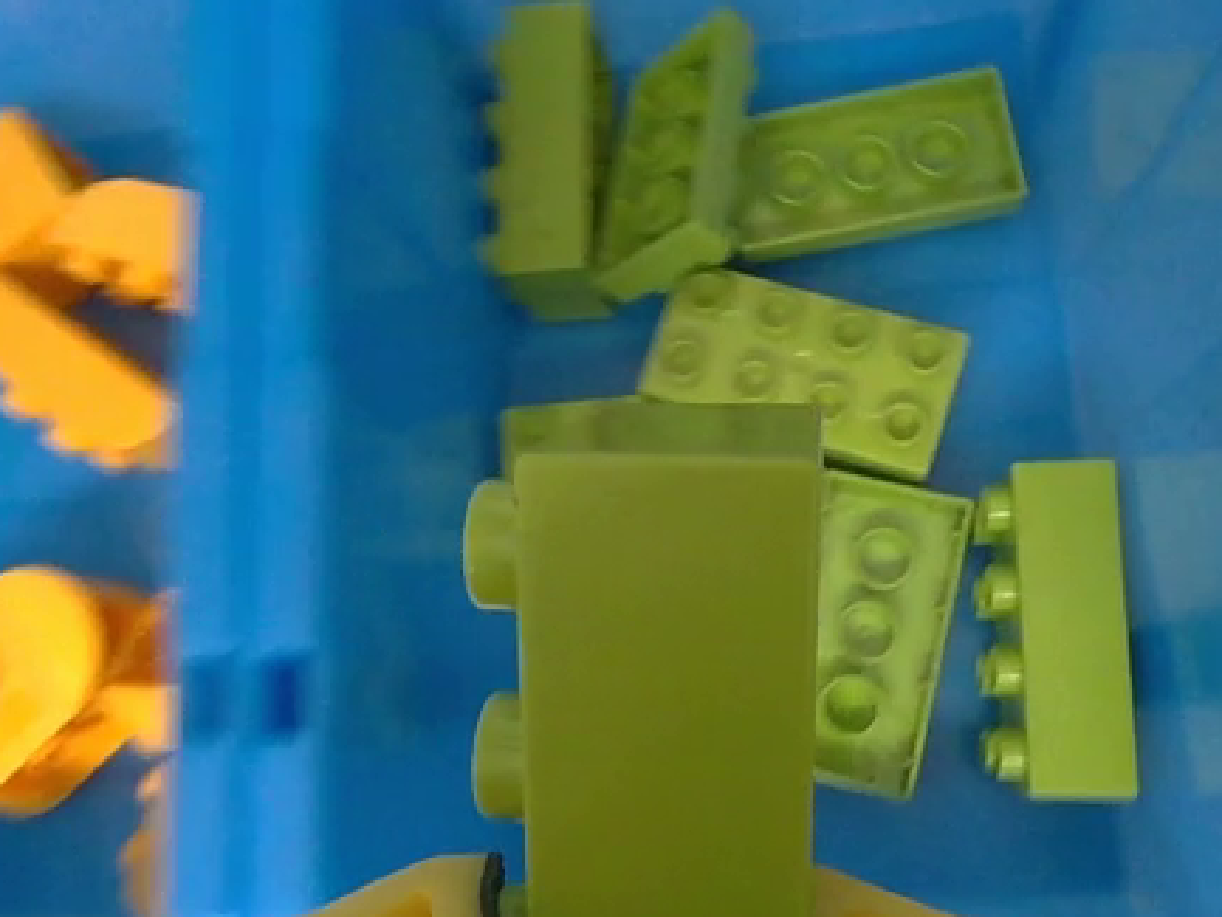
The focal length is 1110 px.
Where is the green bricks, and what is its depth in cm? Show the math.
Location: (819, 362)
Edge pixels: (655, 332), (949, 411)
Span in the image = √((949 - 655)² + (411 - 332)²) = 304 px
Actual span ≈ 6.5 cm
Depth = focal length × actual span / span in the image = 1110 × 6.5 / 304 = 23.7 cm
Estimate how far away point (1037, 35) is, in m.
0.249
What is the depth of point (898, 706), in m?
0.229
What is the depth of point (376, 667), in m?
0.165
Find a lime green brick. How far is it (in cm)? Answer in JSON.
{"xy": [664, 757], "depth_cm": 7.1}
